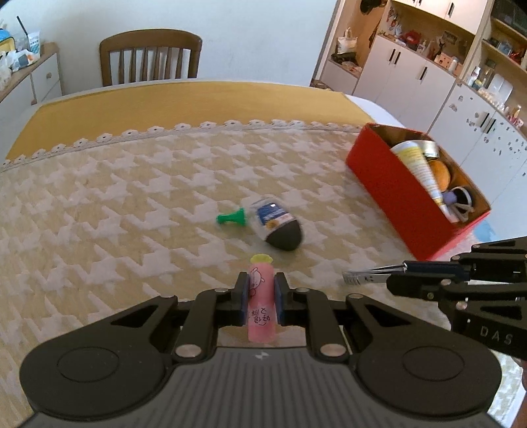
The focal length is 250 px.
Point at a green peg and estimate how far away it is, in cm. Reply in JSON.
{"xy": [232, 218], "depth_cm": 21.2}
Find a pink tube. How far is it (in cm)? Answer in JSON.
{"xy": [261, 306], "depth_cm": 13.8}
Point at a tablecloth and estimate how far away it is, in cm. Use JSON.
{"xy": [132, 204], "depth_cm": 20.6}
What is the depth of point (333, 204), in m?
0.262
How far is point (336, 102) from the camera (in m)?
0.474
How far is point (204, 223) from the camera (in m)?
0.211
